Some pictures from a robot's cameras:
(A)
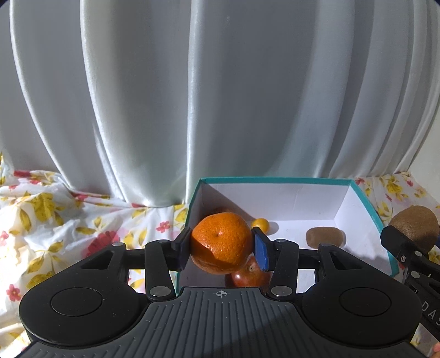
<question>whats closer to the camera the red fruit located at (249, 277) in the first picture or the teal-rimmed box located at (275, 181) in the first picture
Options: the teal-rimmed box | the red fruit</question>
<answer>the red fruit</answer>
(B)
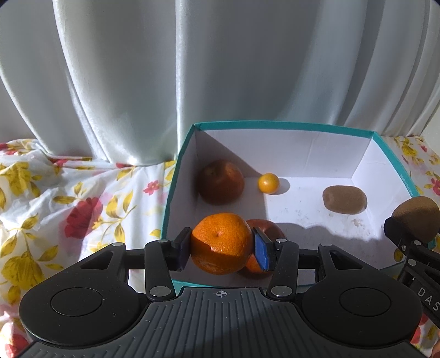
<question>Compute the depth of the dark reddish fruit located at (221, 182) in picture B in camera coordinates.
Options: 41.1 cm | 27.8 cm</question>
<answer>27.8 cm</answer>
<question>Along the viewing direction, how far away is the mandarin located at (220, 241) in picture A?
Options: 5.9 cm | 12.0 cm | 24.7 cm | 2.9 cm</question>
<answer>12.0 cm</answer>
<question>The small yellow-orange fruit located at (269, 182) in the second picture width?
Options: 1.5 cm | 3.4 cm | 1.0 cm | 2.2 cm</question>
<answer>3.4 cm</answer>
